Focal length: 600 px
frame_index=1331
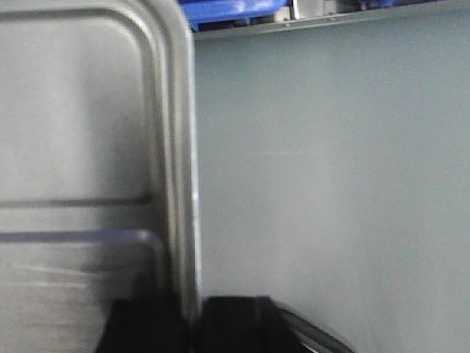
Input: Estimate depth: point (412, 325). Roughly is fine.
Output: 997 millimetres.
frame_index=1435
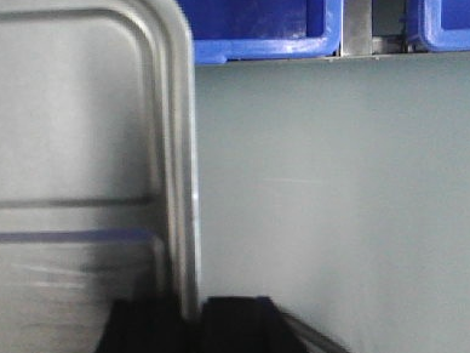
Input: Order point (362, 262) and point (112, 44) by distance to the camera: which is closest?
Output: Point (112, 44).
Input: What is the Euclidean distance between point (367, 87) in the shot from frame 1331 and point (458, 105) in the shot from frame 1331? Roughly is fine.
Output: 142 millimetres.
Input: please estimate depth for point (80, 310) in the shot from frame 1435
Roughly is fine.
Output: 129 millimetres.
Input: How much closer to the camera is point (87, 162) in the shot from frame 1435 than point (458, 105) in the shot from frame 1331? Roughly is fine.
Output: 850 millimetres.
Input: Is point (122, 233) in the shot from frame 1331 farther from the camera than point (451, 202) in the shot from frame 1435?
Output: No.
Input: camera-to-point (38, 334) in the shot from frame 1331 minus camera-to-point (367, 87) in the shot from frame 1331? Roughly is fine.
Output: -838 millimetres.
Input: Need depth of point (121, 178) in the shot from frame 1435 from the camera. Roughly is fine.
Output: 124 millimetres.
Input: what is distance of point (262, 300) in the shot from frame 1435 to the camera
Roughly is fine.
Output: 115 millimetres.
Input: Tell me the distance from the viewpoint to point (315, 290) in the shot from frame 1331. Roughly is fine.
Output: 1002 millimetres.
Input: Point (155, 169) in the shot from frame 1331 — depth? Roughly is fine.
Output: 122 millimetres.
